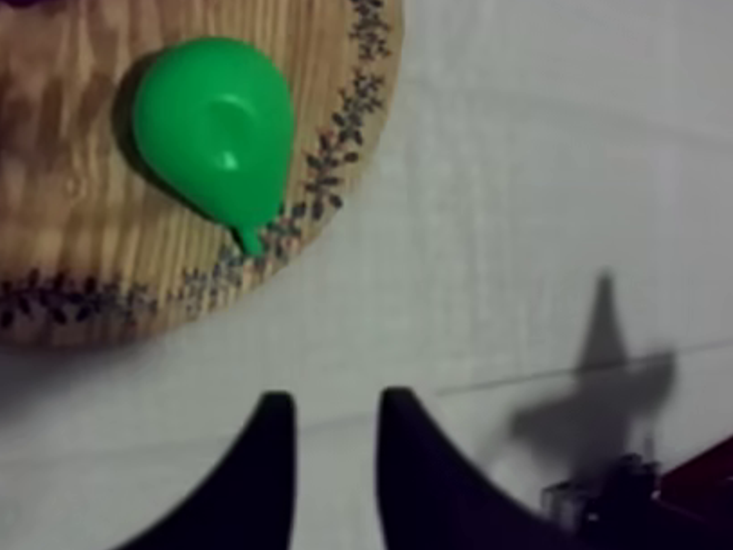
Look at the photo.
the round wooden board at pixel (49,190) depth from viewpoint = 0.29 m
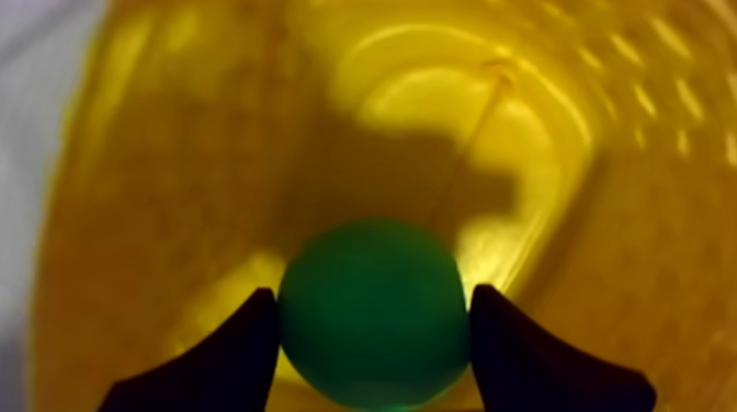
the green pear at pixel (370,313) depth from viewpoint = 0.11 m
